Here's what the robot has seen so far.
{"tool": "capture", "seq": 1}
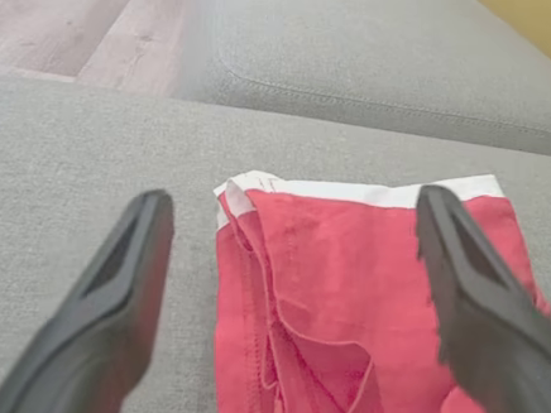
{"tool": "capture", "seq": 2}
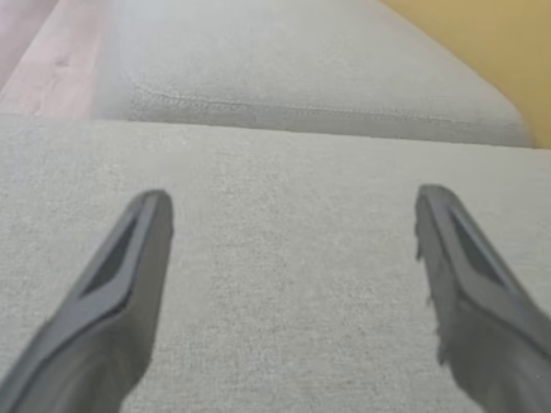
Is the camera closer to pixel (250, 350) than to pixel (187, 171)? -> yep
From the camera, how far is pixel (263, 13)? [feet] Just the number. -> 3.0
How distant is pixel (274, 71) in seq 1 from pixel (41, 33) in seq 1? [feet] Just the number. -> 3.5
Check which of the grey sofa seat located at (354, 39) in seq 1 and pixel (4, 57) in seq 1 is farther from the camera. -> pixel (4, 57) in seq 1
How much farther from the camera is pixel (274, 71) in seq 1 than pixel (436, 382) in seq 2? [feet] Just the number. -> 1.3
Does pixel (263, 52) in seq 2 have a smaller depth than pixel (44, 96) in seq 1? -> nope
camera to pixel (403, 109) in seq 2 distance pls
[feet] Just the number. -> 2.5
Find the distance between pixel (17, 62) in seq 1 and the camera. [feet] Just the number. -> 4.4
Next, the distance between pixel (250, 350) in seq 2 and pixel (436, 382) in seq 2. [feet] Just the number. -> 0.3
